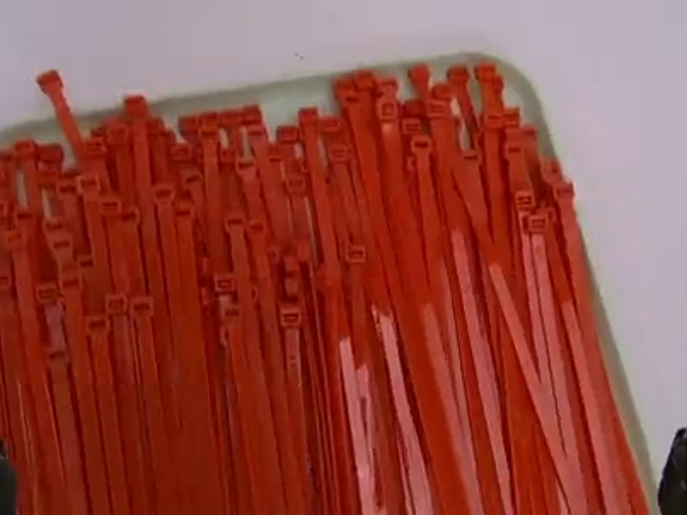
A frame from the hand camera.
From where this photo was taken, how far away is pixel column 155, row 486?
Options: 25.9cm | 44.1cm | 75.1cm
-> 25.9cm
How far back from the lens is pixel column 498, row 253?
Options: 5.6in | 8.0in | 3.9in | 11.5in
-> 11.5in
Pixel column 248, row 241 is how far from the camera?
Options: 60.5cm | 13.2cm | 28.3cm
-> 28.3cm
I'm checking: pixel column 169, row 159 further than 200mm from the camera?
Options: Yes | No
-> Yes
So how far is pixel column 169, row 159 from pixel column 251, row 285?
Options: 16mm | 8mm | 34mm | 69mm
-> 69mm
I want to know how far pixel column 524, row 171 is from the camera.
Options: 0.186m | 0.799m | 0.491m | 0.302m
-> 0.302m
